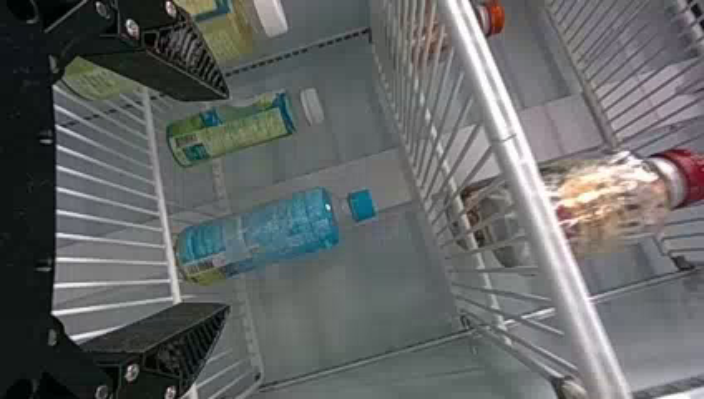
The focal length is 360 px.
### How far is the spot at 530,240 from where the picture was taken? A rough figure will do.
approx. 17 cm

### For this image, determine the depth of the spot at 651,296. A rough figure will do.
approx. 40 cm

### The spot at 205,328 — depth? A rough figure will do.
approx. 14 cm

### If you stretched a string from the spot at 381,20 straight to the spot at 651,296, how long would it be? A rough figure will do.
approx. 44 cm

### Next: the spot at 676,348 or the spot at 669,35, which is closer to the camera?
the spot at 676,348

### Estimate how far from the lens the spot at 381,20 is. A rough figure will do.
approx. 44 cm

